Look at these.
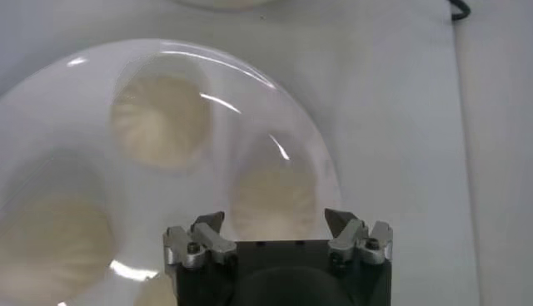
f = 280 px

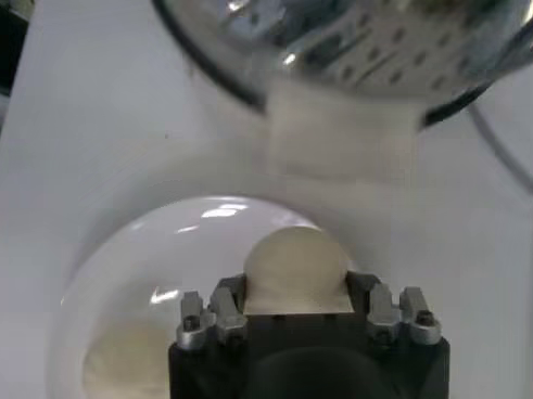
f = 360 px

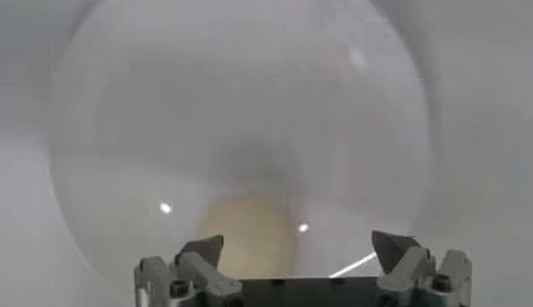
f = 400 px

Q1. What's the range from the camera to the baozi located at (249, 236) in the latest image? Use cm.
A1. 34.5 cm

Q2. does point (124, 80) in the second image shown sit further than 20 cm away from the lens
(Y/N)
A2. Y

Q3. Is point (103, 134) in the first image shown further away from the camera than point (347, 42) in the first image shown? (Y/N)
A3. N

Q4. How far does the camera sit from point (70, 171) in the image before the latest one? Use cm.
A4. 37.5 cm

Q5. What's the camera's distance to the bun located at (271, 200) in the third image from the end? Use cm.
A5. 26.5 cm

